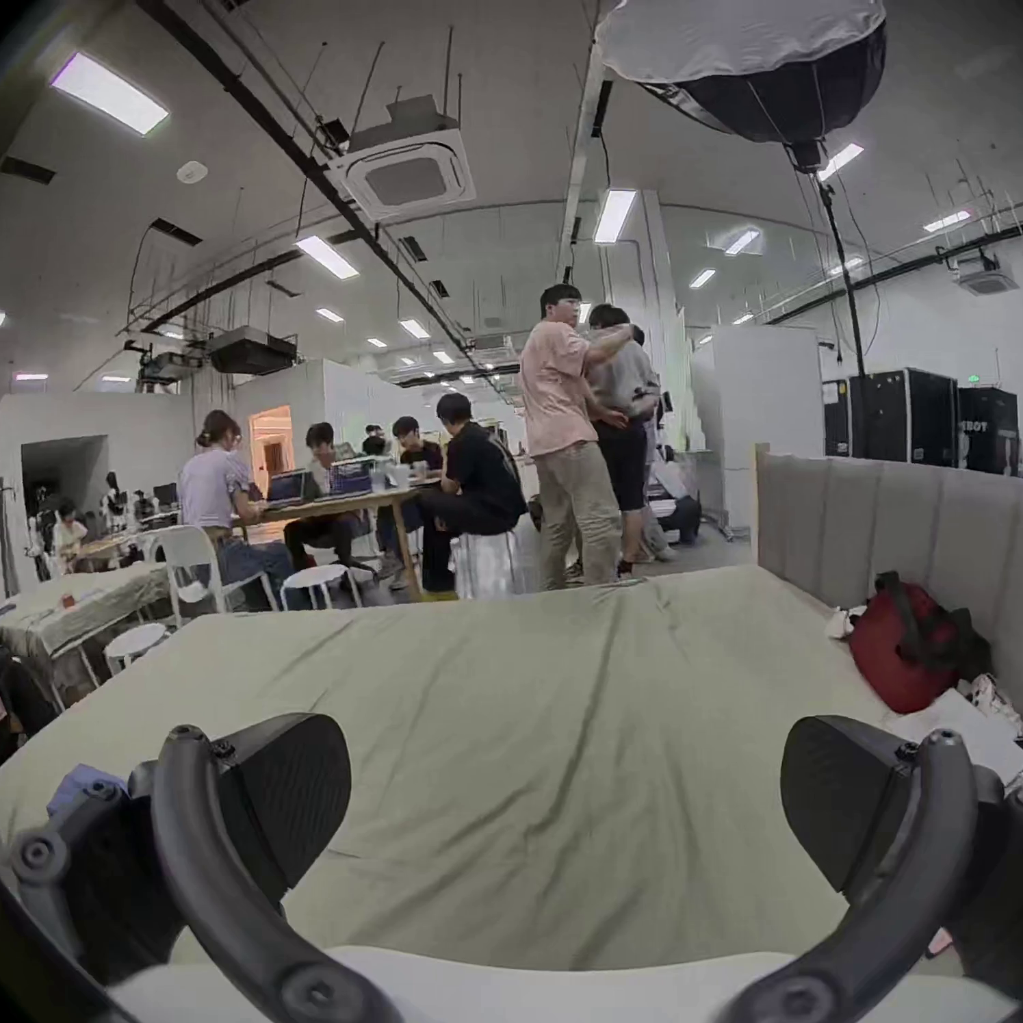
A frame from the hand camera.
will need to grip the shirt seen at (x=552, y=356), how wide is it 30.9 centimetres or so.
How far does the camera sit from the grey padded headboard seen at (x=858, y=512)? I'd say 68.0 centimetres.
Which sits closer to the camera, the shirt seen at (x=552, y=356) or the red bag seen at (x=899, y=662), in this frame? It's the red bag.
